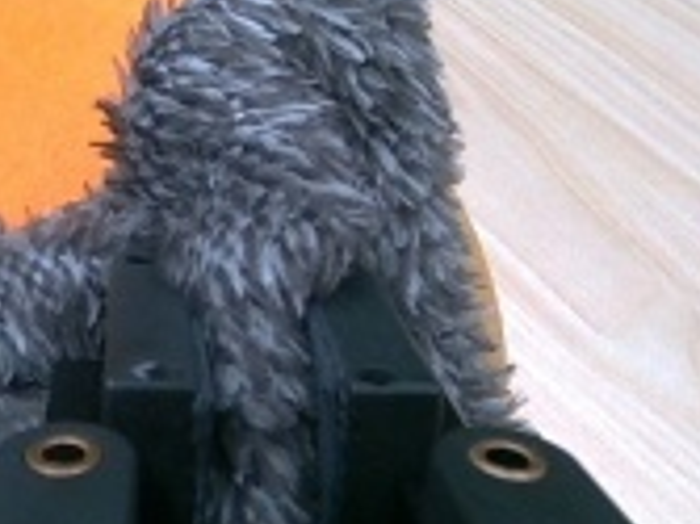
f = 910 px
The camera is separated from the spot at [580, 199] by 0.264 m.
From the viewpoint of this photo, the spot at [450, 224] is 0.099 m away.
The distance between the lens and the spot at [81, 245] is 0.089 m.
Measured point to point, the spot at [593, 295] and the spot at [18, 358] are 0.180 m apart.
